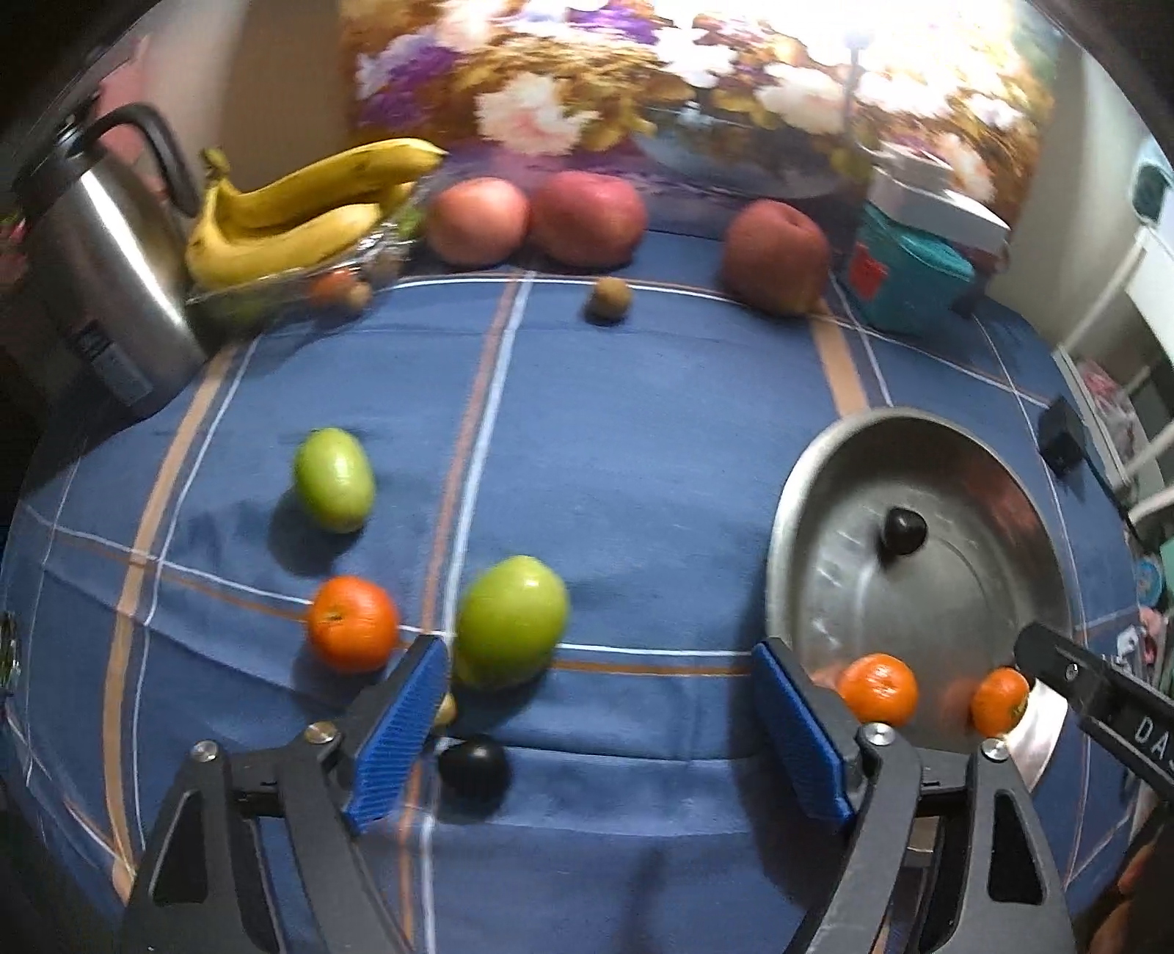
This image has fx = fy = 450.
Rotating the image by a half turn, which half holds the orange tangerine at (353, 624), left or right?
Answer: Right.
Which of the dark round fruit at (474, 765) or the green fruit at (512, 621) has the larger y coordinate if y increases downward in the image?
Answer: The dark round fruit.
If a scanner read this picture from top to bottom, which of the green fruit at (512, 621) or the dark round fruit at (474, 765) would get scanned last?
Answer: The dark round fruit.
